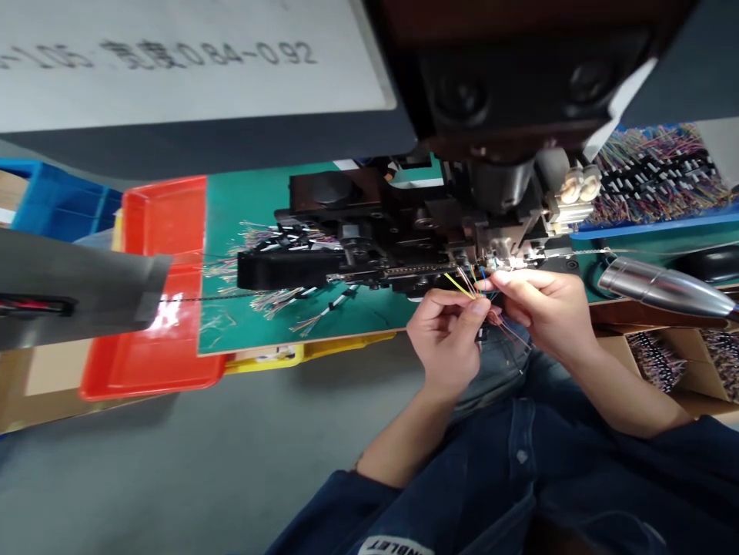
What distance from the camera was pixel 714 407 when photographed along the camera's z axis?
15.10 inches

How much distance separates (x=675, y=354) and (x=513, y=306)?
1065 millimetres

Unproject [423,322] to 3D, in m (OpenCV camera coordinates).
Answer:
(0.047, 0.057, 0.233)

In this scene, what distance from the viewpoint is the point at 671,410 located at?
15.5 centimetres

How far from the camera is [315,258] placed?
0.256m

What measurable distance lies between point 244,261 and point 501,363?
0.351 m

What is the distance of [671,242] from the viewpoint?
0.206 m

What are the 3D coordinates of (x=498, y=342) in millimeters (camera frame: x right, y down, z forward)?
(186, 137, 335)

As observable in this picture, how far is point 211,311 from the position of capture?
47.1 centimetres

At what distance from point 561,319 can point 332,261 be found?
21.2 centimetres

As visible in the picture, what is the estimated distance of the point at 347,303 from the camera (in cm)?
38.6

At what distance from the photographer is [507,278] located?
7.08 inches

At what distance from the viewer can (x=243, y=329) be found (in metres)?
0.437

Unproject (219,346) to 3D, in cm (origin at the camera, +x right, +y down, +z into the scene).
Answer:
(-18.3, 12.4, 44.4)

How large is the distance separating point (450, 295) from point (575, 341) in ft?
0.407

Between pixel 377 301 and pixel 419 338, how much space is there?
0.140 metres

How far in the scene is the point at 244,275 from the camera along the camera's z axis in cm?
25.9
